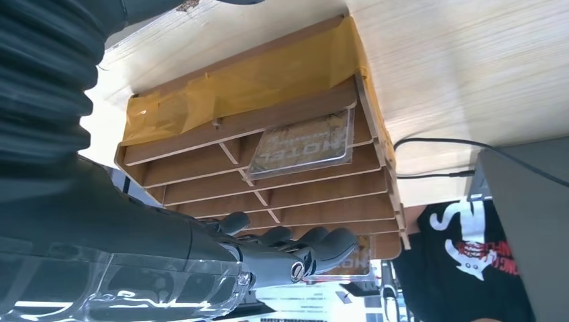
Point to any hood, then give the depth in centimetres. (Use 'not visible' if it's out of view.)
not visible
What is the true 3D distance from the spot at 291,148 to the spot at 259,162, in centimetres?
2.0
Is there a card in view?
Yes
